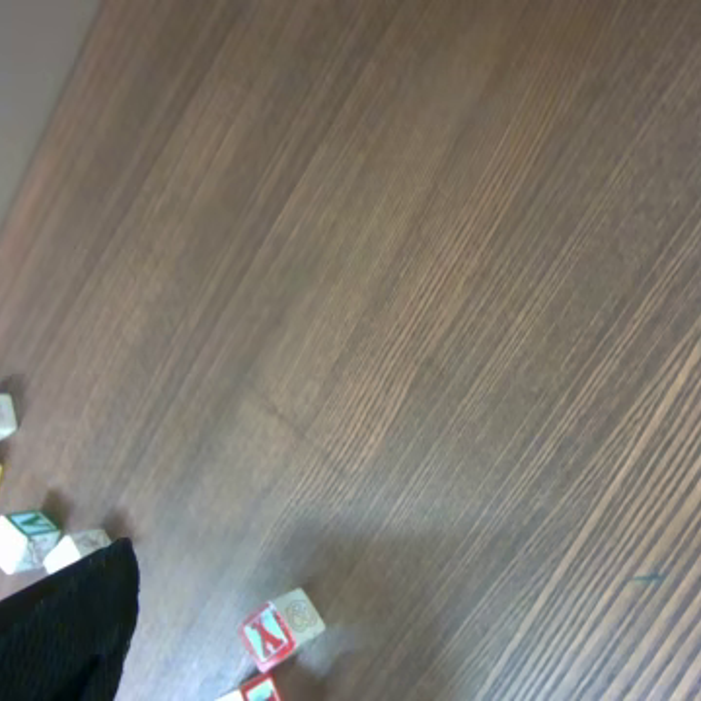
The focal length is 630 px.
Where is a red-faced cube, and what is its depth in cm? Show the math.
Location: (285, 624)
Opposite edges: (265, 606), (295, 652)
Apparent size = sqrt((295 - 265)^2 + (652 - 606)^2) = 55 px
Actual size ≈ 3.1 cm
Distance = focal length * actual size / apparent size = 630 * 3.1 / 55 = 35.5 cm
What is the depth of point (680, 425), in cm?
30.8
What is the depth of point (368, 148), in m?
0.39
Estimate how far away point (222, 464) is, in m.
0.41
